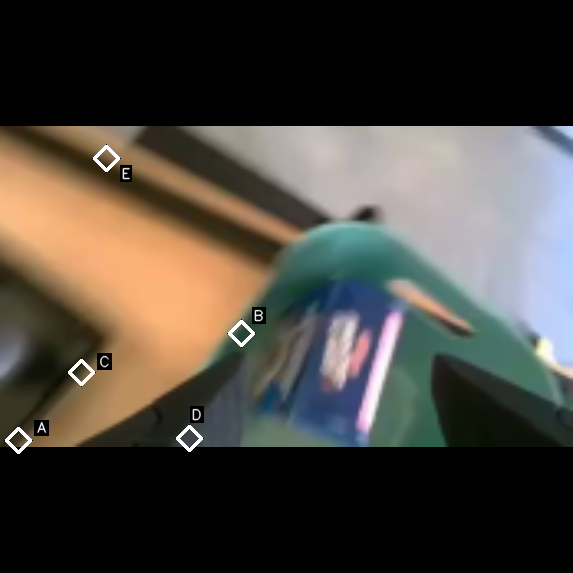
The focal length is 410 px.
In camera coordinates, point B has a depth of 9 in.
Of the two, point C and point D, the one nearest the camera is point D.
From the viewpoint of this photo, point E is 12 in away.
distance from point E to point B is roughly 6 in
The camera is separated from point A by 9 in.
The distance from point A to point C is 2 in.
